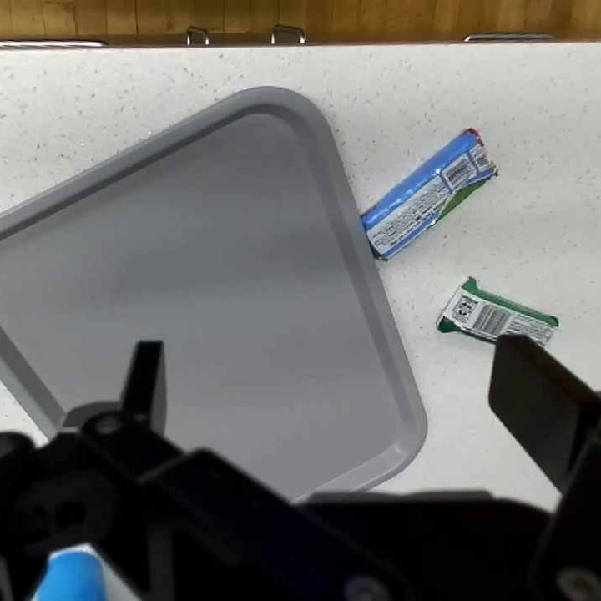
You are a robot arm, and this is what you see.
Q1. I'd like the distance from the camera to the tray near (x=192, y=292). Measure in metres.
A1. That's 0.490 metres.

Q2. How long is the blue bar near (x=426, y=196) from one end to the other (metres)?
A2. I'd put the blue bar near (x=426, y=196) at 0.116 metres.

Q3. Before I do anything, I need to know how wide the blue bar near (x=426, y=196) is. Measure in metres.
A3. The blue bar near (x=426, y=196): about 0.045 metres.

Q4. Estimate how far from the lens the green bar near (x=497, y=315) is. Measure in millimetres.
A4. Close to 555 millimetres.

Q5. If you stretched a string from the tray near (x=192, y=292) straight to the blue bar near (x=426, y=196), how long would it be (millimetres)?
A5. About 201 millimetres.

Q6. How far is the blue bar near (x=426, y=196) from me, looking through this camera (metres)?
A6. 0.484 metres.

